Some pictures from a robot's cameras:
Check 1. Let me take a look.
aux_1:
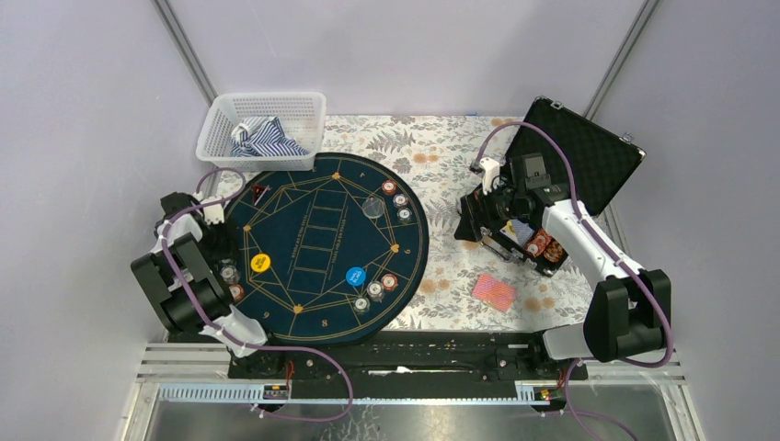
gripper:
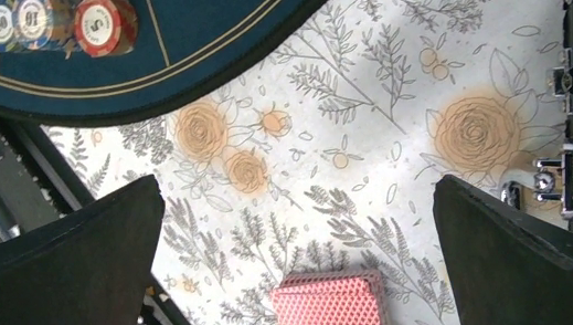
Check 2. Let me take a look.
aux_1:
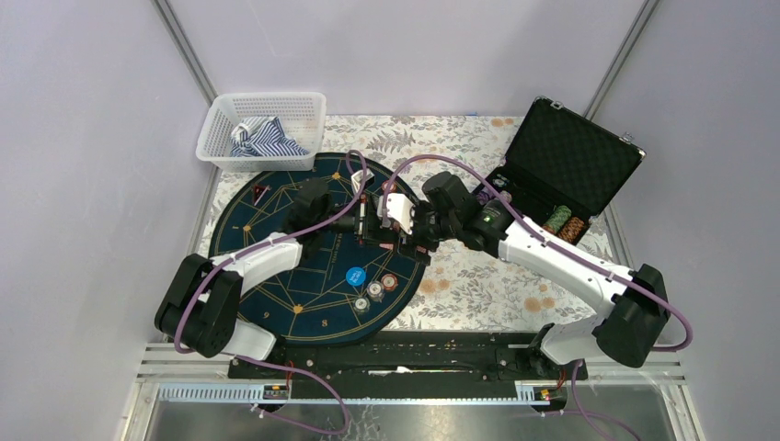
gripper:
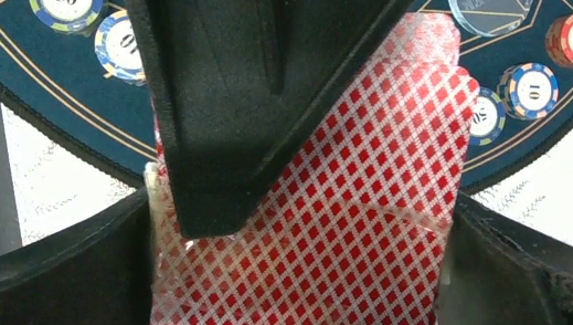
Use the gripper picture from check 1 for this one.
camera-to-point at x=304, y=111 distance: 28.7 cm
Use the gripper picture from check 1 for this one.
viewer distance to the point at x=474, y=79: 24.5 cm
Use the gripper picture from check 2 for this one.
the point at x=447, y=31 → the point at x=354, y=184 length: 3.8 cm
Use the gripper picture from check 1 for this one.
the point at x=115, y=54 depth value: 32.2 cm
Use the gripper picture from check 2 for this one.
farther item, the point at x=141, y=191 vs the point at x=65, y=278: The point at x=141, y=191
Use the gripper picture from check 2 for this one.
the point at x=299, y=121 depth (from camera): 9.1 cm
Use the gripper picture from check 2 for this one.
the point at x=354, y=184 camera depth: 10.4 cm
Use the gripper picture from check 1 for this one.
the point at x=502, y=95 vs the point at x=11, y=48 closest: The point at x=502, y=95
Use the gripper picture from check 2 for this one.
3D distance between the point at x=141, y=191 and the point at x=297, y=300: 4.8 cm
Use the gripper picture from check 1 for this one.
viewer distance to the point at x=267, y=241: 31.3 cm
